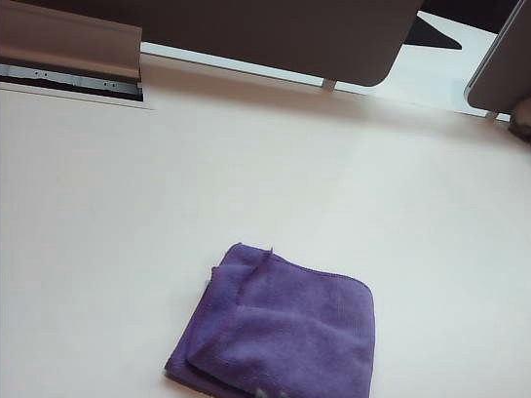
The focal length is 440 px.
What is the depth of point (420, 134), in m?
0.785
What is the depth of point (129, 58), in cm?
60.5
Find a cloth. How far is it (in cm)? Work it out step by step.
Pixel: (277, 326)
Opposite edges: (199, 305), (371, 371)
Apparent size = √((371 − 199)² + (371 − 305)²) = 184 px
True size ≈ 14.8 cm
Distance = focal length × true size ÷ apparent size = 440 × 14.8 ÷ 184 = 35.4 cm
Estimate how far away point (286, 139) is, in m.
0.616
